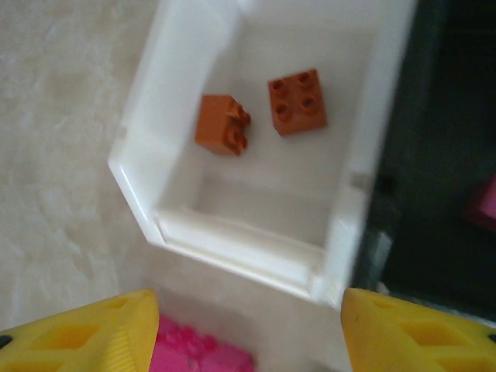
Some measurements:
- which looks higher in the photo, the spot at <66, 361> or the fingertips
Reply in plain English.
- In the photo, the fingertips appear higher than the spot at <66, 361>.
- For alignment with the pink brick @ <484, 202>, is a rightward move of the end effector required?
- yep
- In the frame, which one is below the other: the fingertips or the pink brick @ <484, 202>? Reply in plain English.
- In the frame, the fingertips are below the pink brick @ <484, 202>.
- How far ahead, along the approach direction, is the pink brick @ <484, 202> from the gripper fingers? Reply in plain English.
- In the pointing direction, the distance still to close between the jaws and the pink brick @ <484, 202> is 50 millimeters.
